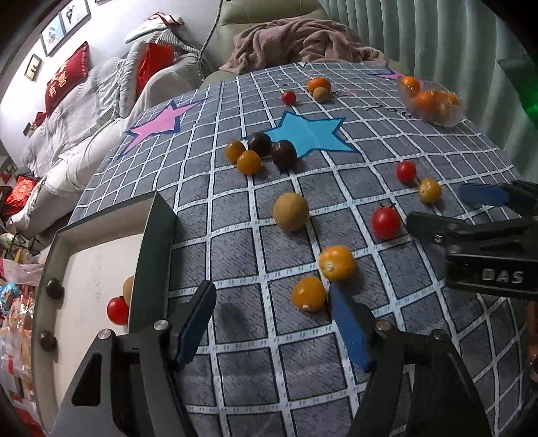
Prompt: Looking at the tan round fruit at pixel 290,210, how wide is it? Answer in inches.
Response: Around 1.0 inches, I'd say.

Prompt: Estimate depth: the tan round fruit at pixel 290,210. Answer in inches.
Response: Its depth is about 5.4 inches.

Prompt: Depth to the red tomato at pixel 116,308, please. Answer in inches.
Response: Looks like 4.4 inches.

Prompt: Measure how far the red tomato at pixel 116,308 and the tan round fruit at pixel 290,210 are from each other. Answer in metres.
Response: It comes to 0.147 metres.

